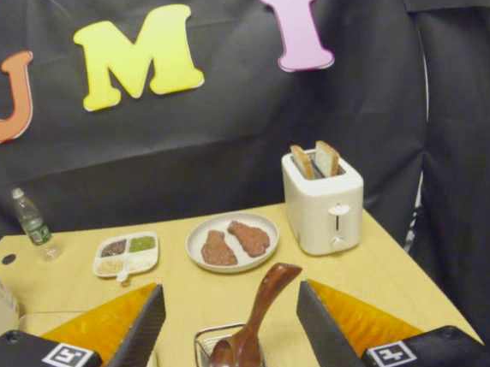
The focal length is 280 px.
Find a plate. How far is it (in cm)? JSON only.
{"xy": [253, 220], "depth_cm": 65.7}
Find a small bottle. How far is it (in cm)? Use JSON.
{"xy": [29, 216], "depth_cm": 57.4}
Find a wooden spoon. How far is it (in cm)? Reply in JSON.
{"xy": [235, 357], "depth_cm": 24.6}
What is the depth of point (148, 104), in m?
0.74
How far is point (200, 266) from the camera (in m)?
0.56
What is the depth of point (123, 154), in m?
0.78
